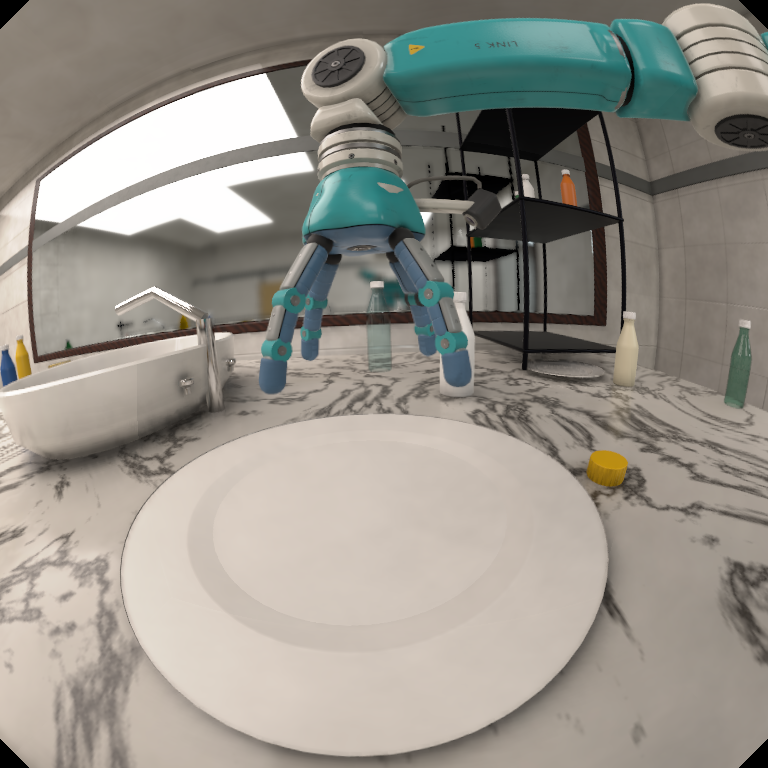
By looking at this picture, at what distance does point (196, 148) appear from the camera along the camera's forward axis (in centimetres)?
109.5

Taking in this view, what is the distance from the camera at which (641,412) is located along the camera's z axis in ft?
1.463

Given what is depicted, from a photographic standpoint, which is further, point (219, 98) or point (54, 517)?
point (219, 98)

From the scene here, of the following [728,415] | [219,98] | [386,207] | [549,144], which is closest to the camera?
[386,207]

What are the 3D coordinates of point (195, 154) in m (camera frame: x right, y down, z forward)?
(-0.965, -1.174, 1.104)

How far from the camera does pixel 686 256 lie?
1055 millimetres

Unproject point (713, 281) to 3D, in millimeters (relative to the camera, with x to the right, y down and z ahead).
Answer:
(1671, -520, 902)

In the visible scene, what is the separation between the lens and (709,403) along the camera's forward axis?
0.441 m

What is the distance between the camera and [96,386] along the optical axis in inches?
11.98

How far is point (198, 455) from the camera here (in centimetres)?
37.3

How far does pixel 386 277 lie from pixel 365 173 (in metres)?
1.199

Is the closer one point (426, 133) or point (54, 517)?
point (54, 517)

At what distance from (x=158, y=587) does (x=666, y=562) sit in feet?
1.239

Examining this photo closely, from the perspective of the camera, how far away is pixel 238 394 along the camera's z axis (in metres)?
0.670

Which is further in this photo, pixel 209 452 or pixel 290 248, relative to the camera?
pixel 290 248

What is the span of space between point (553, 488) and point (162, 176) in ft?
6.512

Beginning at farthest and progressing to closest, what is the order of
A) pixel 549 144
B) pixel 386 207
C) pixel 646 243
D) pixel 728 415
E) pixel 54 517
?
1. pixel 646 243
2. pixel 549 144
3. pixel 728 415
4. pixel 54 517
5. pixel 386 207

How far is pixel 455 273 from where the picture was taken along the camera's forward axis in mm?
1312

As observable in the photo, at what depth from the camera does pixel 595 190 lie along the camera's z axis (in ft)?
3.891

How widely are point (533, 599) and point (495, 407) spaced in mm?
407

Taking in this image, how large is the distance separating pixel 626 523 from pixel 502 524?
0.401 feet

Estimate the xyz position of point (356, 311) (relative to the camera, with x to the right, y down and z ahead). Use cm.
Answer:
(-12.0, -31.6, 134.6)

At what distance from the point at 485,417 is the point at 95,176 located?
8.038 ft
